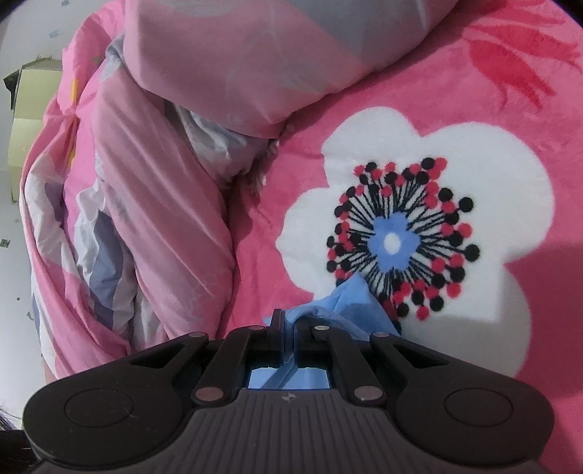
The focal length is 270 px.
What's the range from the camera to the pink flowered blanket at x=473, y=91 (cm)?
12.8 cm
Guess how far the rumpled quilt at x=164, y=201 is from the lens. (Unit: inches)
10.9 in
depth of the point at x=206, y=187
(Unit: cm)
30.2 cm
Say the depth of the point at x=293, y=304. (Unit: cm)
26.9 cm
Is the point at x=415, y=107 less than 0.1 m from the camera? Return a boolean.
False
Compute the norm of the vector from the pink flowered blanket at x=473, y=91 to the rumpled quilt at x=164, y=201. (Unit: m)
0.306 m
